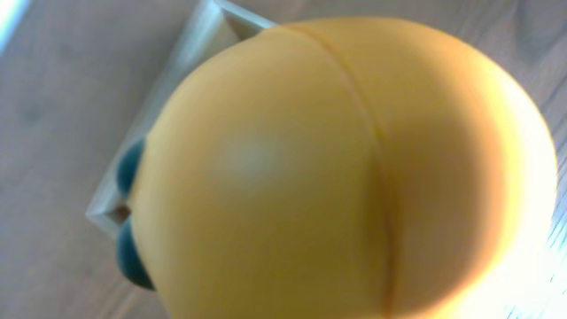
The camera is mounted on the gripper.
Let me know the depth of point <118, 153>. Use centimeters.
31.3
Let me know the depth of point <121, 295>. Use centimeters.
30.4
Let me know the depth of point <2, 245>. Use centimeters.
33.0
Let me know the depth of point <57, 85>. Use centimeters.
32.9
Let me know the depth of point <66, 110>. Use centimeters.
32.5
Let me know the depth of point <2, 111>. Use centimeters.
33.8
